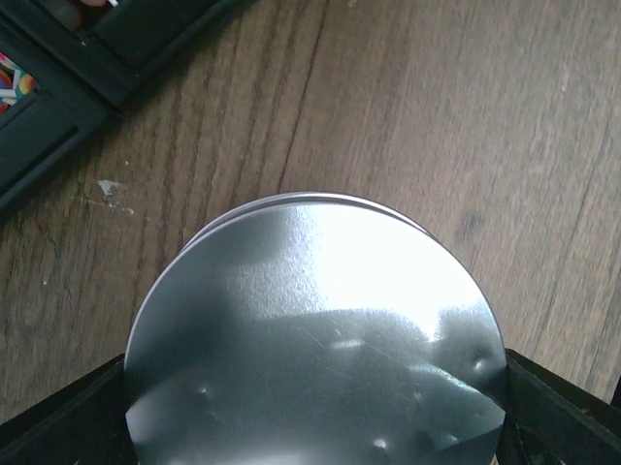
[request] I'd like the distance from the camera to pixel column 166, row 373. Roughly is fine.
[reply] 8 cm
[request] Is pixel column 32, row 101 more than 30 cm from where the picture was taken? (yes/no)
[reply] no
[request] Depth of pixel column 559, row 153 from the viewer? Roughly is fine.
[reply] 17 cm
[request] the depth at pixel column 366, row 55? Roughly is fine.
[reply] 17 cm
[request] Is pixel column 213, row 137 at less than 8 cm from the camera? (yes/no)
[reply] no
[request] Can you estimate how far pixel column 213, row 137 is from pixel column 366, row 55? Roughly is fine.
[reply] 8 cm
